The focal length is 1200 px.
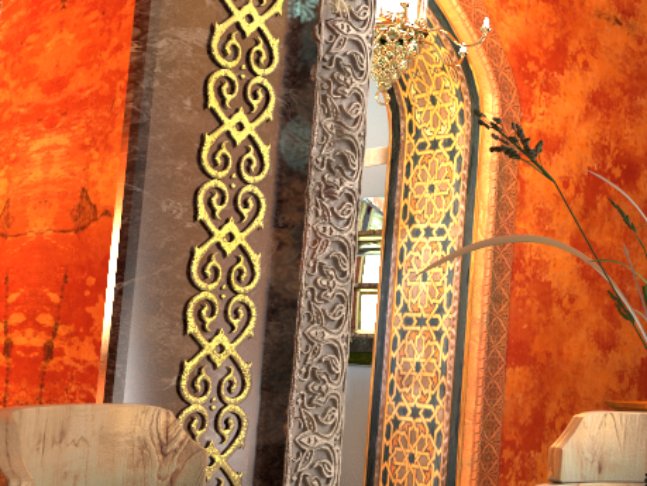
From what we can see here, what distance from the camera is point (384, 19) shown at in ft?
22.7

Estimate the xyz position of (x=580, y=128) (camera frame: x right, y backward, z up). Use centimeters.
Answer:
(204, -942, 91)

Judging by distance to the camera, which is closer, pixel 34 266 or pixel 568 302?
pixel 34 266

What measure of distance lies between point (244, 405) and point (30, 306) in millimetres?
790

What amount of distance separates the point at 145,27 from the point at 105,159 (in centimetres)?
41

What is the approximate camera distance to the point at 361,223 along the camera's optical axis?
1080 centimetres

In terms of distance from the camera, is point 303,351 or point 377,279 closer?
point 303,351

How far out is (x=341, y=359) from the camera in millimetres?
3915

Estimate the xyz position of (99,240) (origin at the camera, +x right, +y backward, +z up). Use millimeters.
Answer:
(-649, -3695, 9)

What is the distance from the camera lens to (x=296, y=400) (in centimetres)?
380

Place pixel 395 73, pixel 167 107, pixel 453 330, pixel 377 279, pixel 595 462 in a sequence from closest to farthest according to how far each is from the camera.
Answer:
pixel 595 462, pixel 167 107, pixel 395 73, pixel 453 330, pixel 377 279

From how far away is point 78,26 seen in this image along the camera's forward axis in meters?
4.00

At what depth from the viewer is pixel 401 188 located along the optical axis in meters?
9.55

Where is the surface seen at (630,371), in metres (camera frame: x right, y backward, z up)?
(2.57, -9.72, -1.07)

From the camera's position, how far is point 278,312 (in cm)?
389

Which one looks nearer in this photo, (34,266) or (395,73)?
(34,266)

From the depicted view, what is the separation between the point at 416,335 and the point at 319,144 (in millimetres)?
5461

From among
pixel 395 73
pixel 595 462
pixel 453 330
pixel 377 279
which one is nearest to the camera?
pixel 595 462

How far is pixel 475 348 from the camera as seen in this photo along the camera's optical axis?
8.65 m

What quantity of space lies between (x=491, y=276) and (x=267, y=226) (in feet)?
16.5

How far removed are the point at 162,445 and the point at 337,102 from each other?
1.85m

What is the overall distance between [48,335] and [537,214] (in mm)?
5797

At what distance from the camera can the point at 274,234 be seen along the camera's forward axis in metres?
3.89
